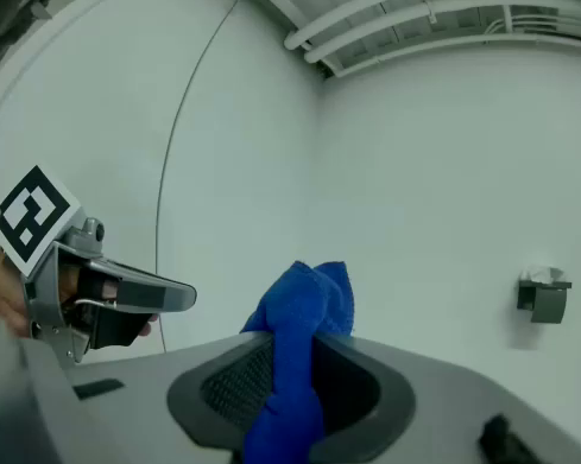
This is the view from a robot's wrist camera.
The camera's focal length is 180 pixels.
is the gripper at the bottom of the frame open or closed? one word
Closed
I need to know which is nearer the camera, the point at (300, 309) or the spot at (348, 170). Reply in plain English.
the point at (300, 309)
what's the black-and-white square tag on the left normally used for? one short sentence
It's a fiducial marker that lets a camera track position and orientation.
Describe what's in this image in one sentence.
A gripper's jaws hold a blue cloth in a room with plain pale walls and pipes along the ceiling, with a second hand-held gripper bearing a black-and-white marker at the left and a dispenser on the right wall.
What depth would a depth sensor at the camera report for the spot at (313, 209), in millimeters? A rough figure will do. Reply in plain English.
About 1004 millimeters.
